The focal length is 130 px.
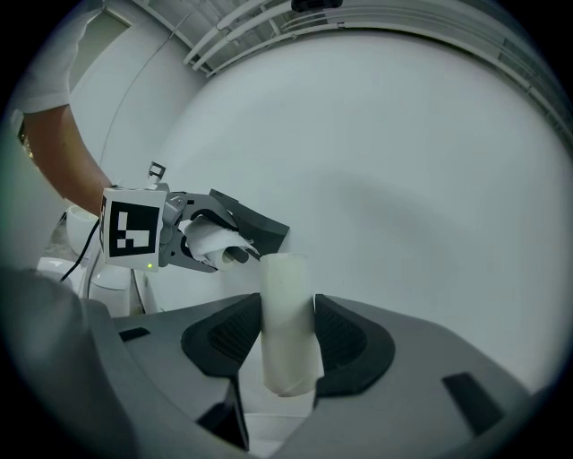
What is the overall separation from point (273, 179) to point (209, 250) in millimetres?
212

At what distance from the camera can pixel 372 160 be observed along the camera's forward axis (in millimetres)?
228

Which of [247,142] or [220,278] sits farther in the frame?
[247,142]

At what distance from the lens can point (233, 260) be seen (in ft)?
0.713

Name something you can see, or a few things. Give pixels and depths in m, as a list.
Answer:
- old roll [286,300]: 0.098 m

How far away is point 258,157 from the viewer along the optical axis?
349 millimetres

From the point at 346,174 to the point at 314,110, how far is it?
0.237 metres

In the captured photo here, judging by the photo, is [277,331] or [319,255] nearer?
[277,331]

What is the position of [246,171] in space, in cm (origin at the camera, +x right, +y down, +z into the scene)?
(-11.3, -15.6, 35.6)

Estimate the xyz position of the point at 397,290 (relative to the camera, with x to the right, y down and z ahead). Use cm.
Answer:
(18.6, 10.6, 17.5)

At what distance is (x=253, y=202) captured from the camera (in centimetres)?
32.3

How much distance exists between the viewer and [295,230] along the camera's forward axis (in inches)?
10.63

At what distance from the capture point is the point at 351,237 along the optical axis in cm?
22.4

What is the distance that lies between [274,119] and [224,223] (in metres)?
0.375

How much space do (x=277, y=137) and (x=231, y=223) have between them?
0.284 meters

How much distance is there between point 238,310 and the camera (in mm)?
75

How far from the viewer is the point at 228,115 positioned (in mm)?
507

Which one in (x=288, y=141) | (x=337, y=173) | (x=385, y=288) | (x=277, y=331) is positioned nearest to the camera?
(x=277, y=331)
